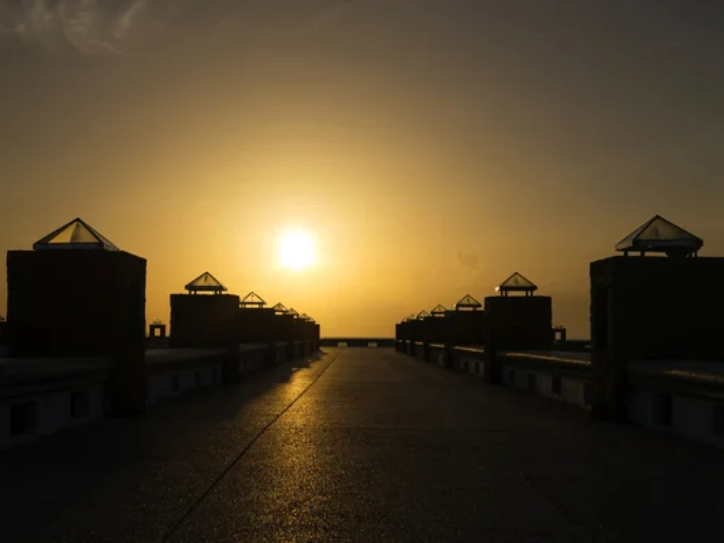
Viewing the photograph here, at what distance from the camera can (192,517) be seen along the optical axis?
7.86m

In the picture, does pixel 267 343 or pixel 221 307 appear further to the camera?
pixel 267 343

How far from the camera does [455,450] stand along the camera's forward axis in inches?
488

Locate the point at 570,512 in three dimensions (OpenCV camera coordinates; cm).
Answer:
(228, 265, 810)

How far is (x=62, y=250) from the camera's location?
1705 centimetres

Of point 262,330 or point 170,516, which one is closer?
point 170,516

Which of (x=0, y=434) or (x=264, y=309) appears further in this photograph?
(x=264, y=309)

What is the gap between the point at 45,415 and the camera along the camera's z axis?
13922 mm

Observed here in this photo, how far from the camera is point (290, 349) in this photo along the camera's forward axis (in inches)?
2431

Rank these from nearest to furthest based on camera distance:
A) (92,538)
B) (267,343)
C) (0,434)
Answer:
(92,538) < (0,434) < (267,343)

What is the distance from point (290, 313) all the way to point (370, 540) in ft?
212

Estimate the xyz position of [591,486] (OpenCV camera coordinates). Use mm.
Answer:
(2951, 2760, 9462)

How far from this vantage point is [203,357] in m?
27.0

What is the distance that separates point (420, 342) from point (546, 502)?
186 ft

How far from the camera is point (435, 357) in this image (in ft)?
175

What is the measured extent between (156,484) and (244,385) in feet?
67.7

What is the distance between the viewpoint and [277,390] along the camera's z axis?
87.2 ft

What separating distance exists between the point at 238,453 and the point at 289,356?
160 ft

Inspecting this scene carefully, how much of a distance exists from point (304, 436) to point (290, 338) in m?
51.0

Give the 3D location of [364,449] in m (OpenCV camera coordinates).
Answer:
(0.05, 3.02, 12.58)

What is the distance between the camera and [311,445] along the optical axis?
1301 centimetres

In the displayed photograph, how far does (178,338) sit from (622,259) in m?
22.9

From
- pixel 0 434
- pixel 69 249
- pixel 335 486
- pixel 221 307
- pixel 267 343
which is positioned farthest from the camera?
pixel 267 343
